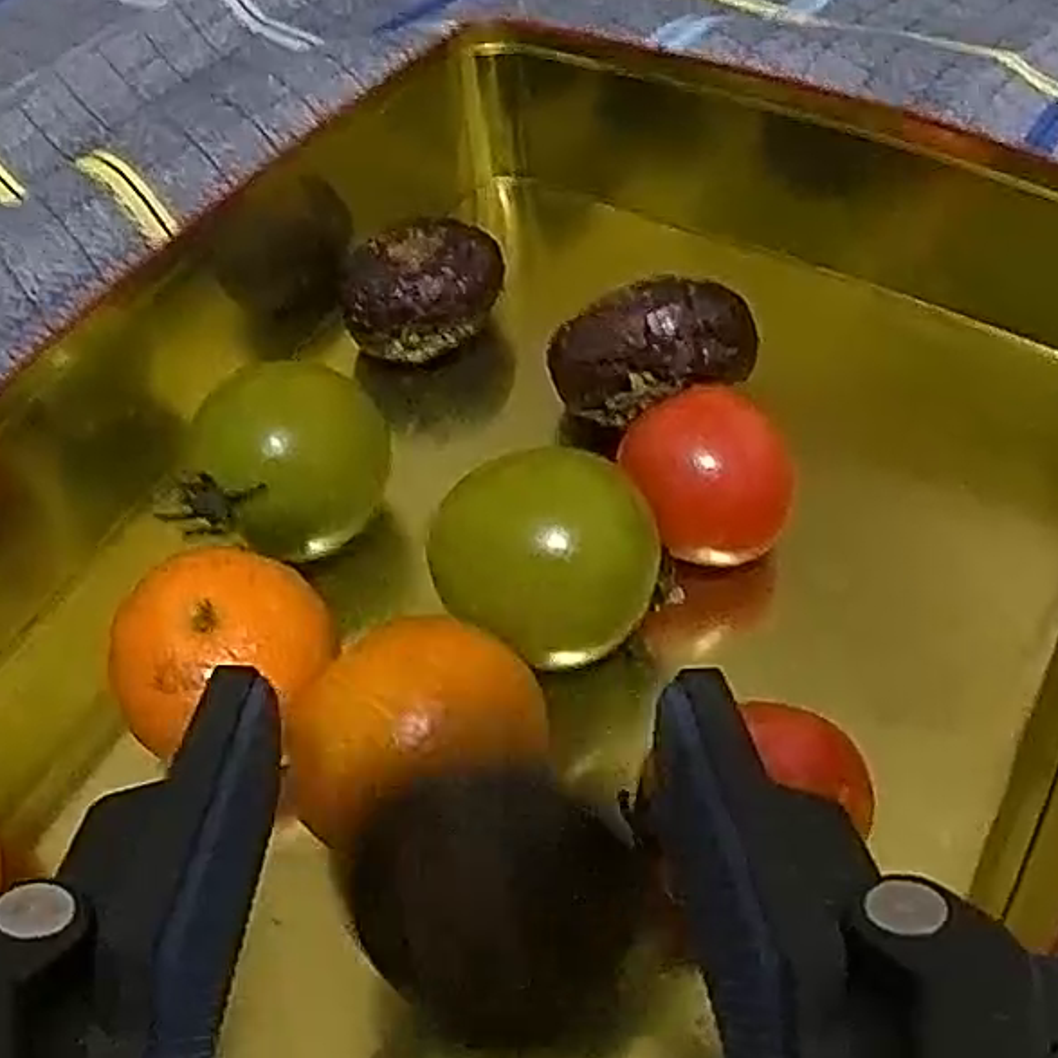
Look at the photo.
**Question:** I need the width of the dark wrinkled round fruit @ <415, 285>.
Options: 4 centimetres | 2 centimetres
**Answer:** 4 centimetres

